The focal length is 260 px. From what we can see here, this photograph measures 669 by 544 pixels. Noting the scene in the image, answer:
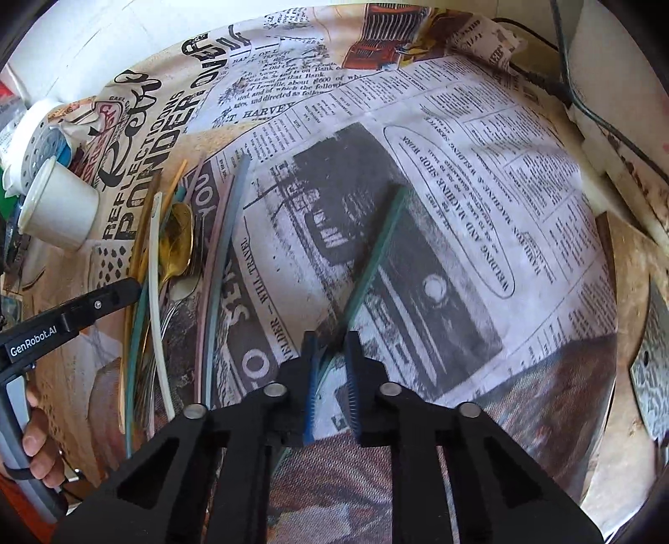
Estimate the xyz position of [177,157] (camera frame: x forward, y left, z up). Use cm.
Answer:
(18.7, 13.5, 10.7)

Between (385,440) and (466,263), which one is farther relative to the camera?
(466,263)

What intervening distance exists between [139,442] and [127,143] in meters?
0.334

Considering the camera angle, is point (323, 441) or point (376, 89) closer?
point (323, 441)

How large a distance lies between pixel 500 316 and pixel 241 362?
14.3 cm

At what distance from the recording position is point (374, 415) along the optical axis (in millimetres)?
71

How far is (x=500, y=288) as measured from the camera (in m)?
0.117

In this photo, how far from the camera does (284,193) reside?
0.496ft

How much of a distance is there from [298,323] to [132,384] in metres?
0.140

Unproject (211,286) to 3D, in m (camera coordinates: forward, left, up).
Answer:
(0.143, 0.069, -0.006)

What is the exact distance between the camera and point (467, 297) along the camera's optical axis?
0.393ft

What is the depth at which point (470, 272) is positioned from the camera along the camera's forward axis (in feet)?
0.402

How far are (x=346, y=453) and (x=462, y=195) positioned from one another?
15.7cm

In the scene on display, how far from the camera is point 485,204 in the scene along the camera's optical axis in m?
0.128

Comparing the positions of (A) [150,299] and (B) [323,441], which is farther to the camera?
(A) [150,299]

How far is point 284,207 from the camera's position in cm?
14.9

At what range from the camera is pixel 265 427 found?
0.064 m

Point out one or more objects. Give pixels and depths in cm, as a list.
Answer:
- stray green chopstick (376, 251): 13.3 cm
